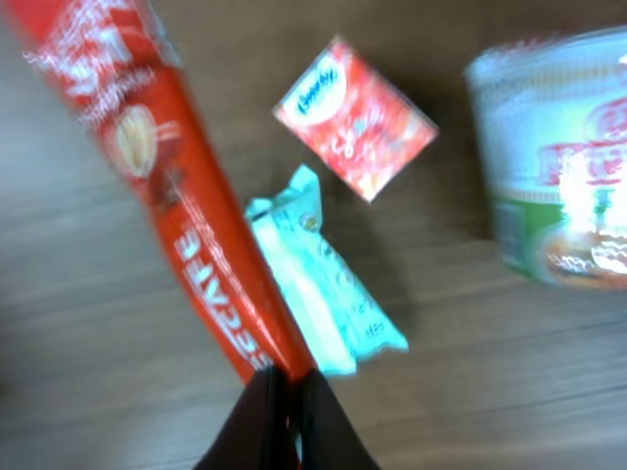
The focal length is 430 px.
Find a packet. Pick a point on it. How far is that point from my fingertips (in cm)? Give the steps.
Where the fingertips would meet: pixel (289, 389), depth: about 9.5 cm
Packet: pixel (348, 330), depth: about 25.2 cm
Ahead = object depth - fingertip depth = 25.2 - 9.5 = 15.7 cm
Right of the fingertips: about 3.5 cm
Down from the fingertips: about 2.3 cm
Straight-line distance = sqrt(ahead^2 + right^2 + down^2) = sqrt(15.7^2 + 3.5^2 + 2.3^2) = 16.2 cm
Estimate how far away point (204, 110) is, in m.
0.280
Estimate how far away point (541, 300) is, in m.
0.270
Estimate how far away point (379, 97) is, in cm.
23.4
